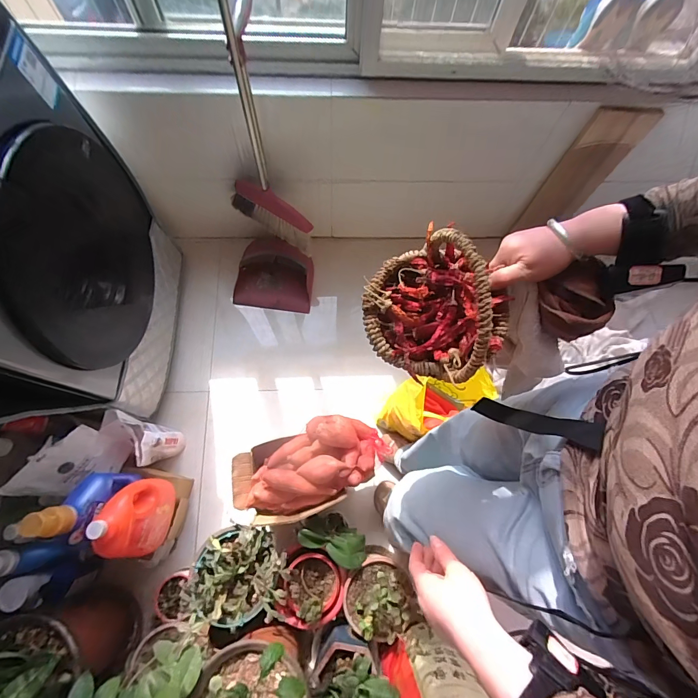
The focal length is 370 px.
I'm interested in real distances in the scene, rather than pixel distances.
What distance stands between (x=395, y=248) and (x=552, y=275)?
104.5 centimetres

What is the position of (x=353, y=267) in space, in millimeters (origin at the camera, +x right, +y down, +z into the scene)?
(20, -333, 1516)

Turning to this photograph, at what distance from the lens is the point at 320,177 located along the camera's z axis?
45.23 inches

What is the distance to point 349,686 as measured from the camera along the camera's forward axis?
0.762 m

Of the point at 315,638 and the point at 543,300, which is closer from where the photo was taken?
the point at 543,300

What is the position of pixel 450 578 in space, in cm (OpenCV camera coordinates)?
(10.6, 23.9, 38.7)

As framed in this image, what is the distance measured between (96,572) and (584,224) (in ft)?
4.273

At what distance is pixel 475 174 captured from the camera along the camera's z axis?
3.714ft

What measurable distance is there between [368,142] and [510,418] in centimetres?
85.7

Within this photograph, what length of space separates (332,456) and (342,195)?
32.34 inches

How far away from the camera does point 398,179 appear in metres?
1.140

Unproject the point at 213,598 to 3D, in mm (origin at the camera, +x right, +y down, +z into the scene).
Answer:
(-315, 577, 859)

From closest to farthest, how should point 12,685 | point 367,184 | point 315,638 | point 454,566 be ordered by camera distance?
point 454,566
point 12,685
point 315,638
point 367,184

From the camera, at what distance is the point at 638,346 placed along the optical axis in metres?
1.010

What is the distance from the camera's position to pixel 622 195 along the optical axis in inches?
57.12

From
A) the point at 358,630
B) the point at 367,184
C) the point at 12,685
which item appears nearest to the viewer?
the point at 12,685

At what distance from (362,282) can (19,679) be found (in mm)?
1517

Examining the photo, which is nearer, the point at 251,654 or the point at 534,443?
the point at 534,443

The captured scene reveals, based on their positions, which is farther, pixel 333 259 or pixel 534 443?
pixel 333 259

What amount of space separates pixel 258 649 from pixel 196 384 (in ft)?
2.495

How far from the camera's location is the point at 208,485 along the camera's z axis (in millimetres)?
1128

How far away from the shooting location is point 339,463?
0.904 m

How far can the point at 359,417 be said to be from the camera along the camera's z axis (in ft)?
4.097
